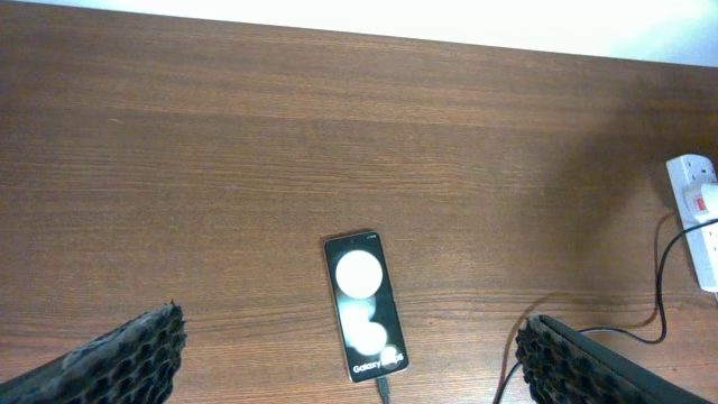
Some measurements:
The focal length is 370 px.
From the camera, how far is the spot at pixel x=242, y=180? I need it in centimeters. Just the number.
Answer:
45.5
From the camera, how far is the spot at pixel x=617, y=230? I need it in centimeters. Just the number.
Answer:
53.7
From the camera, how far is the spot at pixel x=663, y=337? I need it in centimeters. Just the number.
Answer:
50.1
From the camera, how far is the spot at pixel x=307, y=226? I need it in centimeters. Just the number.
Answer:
45.4
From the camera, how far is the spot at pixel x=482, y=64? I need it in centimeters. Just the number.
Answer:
57.6
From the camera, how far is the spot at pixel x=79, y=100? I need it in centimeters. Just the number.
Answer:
44.4
